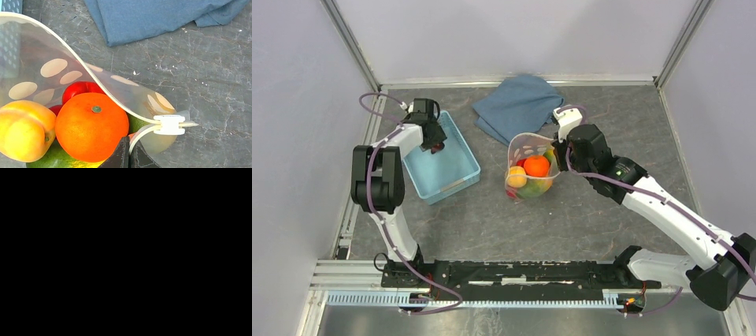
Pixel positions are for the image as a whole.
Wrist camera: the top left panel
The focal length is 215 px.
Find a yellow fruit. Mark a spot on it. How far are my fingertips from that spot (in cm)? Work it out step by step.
Where the fingertips would meet: at (130, 140), depth: about 14.9 cm
Yellow fruit: at (20, 130), depth: about 20.0 cm
Ahead = object depth - fingertip depth = 20.0 - 14.9 = 5.1 cm
Right of the fingertips: about -10.3 cm
Down from the fingertips: about -0.3 cm
Distance = sqrt(ahead^2 + right^2 + down^2) = sqrt(5.1^2 + (-10.3)^2 + (-0.3)^2) = 11.5 cm
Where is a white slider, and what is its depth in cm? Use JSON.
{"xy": [170, 123], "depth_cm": 12.8}
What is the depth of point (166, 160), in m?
0.363
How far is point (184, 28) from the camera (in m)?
0.404
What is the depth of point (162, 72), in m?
0.388
